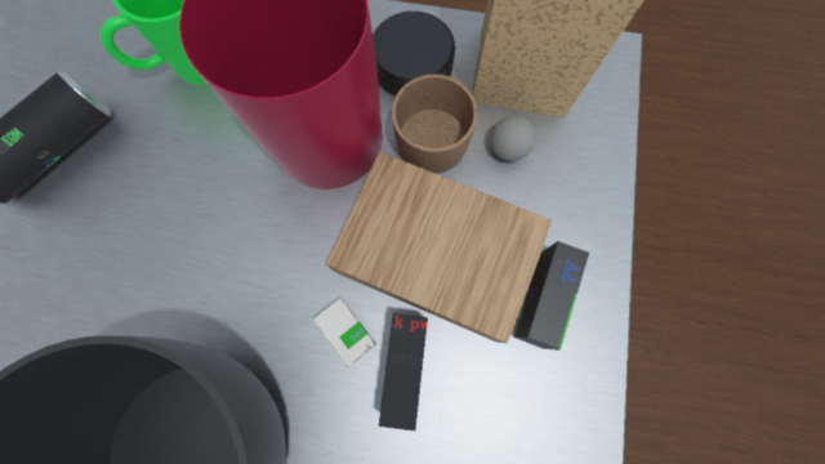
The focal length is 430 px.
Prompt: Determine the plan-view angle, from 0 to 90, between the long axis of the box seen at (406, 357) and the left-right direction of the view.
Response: 83 degrees.

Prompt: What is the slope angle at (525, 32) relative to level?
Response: 90 degrees.

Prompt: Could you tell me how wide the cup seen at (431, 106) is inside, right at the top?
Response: 6.9 cm.

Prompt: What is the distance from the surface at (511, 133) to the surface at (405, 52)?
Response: 13.3 cm.

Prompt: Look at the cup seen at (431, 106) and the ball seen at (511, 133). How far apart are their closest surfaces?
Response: 1.8 cm.

